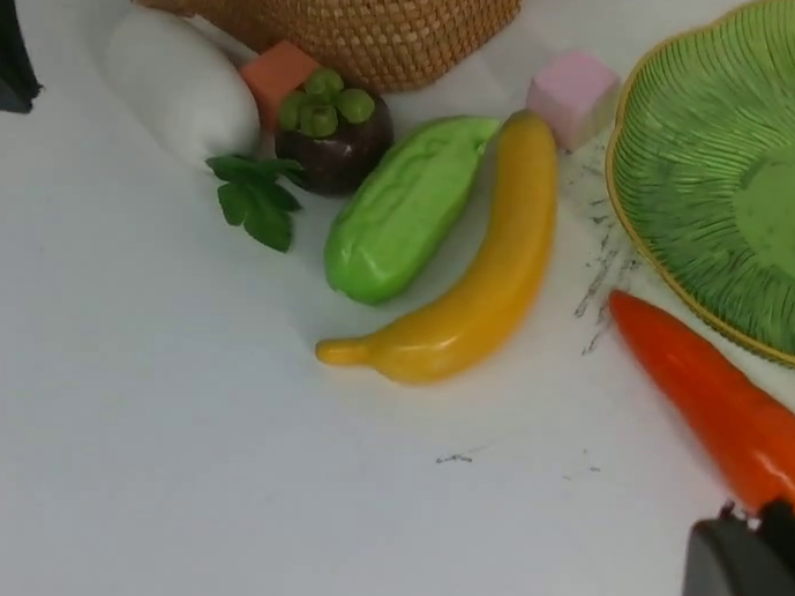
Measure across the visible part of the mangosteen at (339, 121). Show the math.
Actual size ≈ 5.1 cm
Endpoints: (301, 166), (366, 91)
Apparent size = √((366 − 301)² + (166 − 91)²) = 99 px
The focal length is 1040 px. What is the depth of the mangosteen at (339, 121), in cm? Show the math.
Distance = focal length × actual size ÷ apparent size = 1040 × 5.1 ÷ 99 = 53.6 cm
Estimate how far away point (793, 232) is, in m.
0.54
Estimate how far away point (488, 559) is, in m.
0.46
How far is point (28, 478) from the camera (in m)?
0.49
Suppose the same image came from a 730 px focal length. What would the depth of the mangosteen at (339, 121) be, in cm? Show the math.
Distance = focal length × actual size ÷ apparent size = 730 × 5.1 ÷ 99 = 37.6 cm
